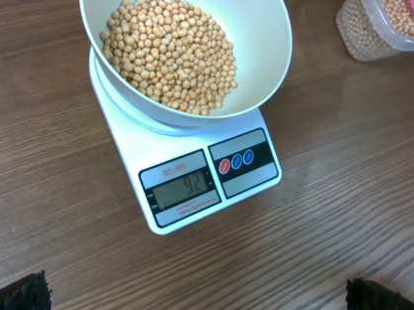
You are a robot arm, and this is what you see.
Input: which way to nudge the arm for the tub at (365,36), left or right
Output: right
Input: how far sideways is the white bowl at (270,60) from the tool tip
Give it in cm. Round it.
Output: right by 6 cm
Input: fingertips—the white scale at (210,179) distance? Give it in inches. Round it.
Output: about 9 in
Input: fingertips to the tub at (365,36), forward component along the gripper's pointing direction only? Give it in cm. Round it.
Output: about 36 cm
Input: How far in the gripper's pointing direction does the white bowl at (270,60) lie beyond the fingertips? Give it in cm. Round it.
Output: about 23 cm
